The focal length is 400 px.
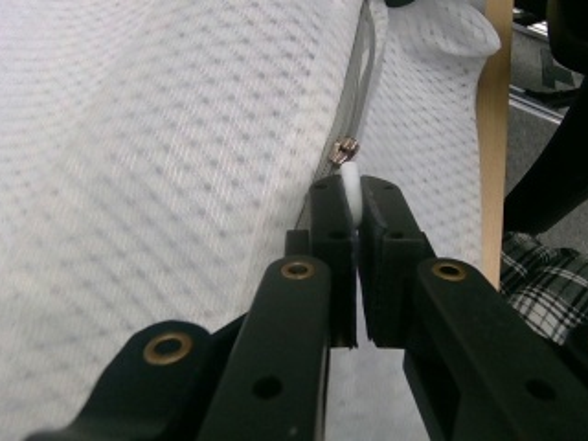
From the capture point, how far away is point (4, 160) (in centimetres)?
15.6

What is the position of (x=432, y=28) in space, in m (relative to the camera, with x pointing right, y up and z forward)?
(0.070, 0.097, 0.196)

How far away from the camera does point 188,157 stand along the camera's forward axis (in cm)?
14.9

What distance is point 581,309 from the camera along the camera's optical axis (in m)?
0.241

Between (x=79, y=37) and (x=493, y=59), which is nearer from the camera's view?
(x=79, y=37)

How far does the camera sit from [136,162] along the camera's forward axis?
15.0cm

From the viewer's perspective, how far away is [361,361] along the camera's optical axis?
0.476 ft

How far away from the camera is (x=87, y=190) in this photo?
0.151m

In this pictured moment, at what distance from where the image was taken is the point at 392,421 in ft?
0.459

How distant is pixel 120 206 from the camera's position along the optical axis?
147 mm

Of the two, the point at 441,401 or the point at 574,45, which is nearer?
the point at 441,401

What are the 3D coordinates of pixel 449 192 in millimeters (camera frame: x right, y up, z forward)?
(69, 13, 171)

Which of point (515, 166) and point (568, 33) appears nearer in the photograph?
point (568, 33)

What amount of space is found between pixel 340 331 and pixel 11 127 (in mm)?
157

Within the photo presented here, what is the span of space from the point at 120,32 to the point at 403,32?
137 mm

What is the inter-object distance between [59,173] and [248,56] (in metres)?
0.084

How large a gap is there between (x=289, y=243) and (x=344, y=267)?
0.050 ft

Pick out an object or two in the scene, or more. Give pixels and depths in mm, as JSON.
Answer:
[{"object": "metal slider", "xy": [348, 149], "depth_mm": 149}]
